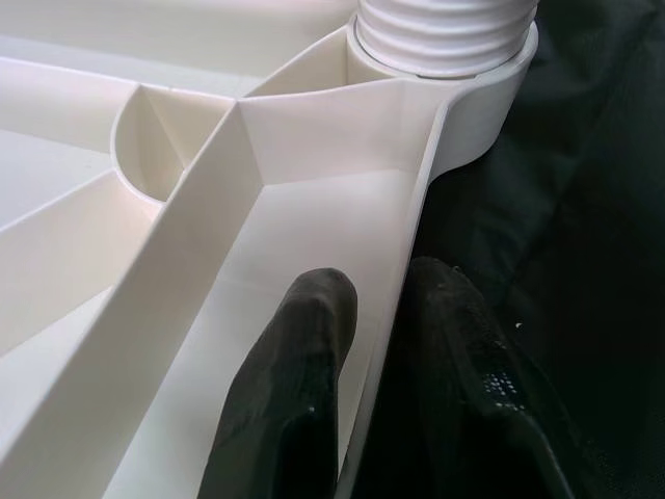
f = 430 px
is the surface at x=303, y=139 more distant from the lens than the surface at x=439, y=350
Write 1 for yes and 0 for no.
1
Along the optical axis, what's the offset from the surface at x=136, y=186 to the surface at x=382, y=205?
About 2.1 cm.
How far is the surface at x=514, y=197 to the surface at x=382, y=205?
About 4.6 cm.
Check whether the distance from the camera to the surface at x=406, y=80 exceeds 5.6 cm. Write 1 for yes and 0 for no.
1
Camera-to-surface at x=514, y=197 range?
About 14.7 cm.
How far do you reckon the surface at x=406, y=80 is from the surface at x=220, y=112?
About 6.1 cm.
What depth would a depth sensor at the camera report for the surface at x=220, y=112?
About 13.9 cm.
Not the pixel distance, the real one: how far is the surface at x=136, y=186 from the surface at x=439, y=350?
About 10.8 cm.
